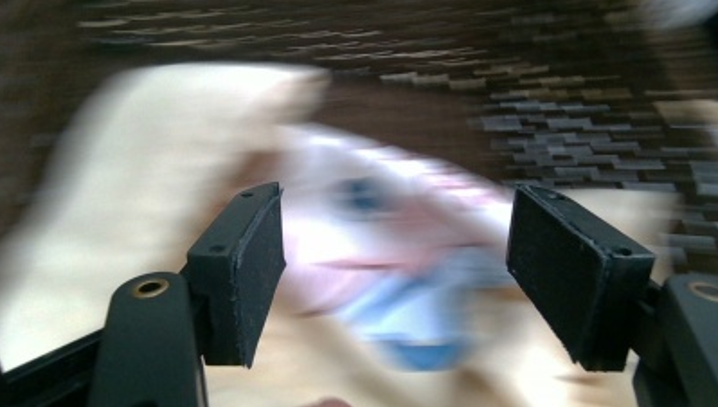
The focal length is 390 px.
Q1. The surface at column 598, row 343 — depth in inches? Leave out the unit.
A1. 2.9

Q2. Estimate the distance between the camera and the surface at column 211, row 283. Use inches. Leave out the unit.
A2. 2.9

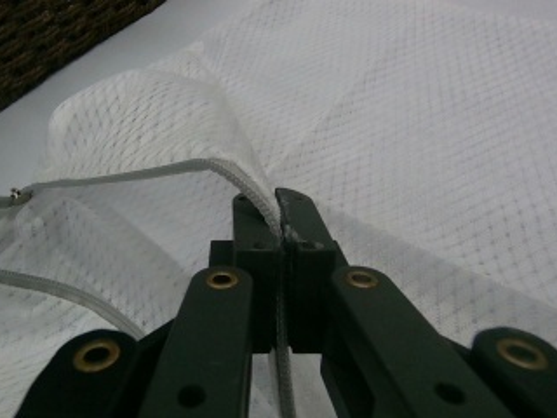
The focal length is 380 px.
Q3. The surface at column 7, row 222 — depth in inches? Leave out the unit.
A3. 7.3

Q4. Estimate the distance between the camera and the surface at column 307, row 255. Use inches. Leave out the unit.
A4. 3.1

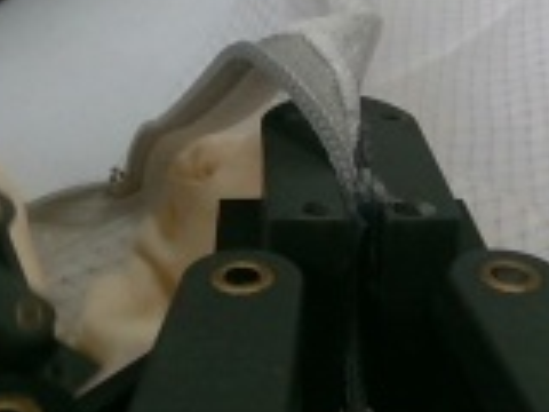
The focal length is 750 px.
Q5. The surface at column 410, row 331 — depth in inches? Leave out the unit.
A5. 3.2

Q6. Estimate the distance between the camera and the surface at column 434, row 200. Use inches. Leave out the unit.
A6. 3.3

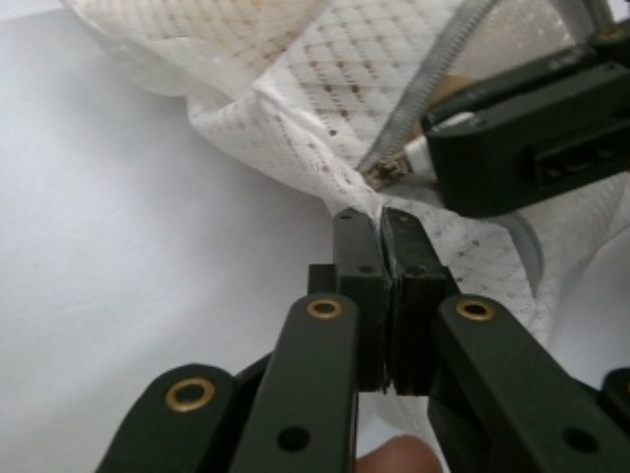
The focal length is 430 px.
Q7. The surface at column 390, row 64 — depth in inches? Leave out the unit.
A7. 4.6

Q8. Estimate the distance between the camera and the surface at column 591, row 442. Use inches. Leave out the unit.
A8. 1.8

